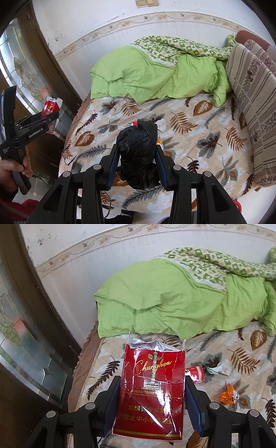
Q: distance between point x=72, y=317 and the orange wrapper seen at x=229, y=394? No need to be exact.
117 centimetres.
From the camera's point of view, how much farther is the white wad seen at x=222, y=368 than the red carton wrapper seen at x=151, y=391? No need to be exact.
35 centimetres.
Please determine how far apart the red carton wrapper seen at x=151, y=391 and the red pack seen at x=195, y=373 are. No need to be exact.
45 centimetres.
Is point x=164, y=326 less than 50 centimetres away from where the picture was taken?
No.
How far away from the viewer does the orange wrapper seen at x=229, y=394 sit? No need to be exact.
37 centimetres.
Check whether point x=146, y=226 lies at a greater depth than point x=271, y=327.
Yes.
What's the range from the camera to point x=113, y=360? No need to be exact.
66 centimetres.
